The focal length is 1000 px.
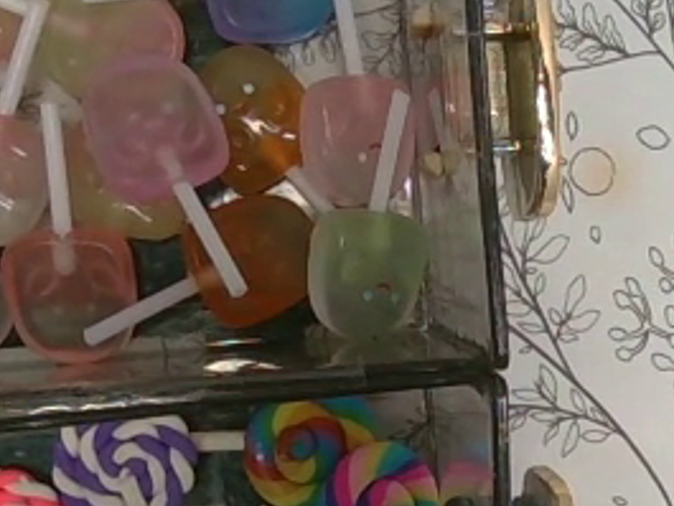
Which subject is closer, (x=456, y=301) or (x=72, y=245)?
(x=456, y=301)

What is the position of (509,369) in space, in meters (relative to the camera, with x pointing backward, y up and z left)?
(-0.189, -0.022, -0.033)

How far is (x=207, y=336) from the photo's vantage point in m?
0.174

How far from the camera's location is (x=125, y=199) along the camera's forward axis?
0.564ft

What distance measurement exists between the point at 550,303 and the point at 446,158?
0.048 meters

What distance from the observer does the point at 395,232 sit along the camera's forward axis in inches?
6.28

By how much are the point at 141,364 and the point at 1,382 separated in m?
0.022

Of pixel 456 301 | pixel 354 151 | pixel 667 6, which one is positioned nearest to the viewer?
pixel 456 301

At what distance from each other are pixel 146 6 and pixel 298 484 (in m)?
0.080

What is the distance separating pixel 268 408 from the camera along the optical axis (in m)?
0.161

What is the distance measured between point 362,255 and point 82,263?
1.84 inches

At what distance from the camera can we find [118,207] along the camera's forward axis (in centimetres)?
17.3

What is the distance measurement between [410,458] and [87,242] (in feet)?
0.206

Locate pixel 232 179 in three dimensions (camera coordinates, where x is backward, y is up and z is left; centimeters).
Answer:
(-17.1, 1.2, 1.6)

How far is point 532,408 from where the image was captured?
0.619 feet

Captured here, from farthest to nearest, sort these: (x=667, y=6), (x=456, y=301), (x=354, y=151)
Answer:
(x=667, y=6)
(x=354, y=151)
(x=456, y=301)

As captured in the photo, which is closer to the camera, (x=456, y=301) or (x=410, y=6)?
(x=456, y=301)

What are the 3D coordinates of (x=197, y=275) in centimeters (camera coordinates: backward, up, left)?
(-17.0, -0.4, 2.2)

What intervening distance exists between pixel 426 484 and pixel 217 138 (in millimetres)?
65

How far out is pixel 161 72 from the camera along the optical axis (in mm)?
170

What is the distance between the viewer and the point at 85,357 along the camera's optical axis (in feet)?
0.569

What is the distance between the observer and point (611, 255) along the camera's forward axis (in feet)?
0.621

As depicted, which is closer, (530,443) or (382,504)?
(382,504)
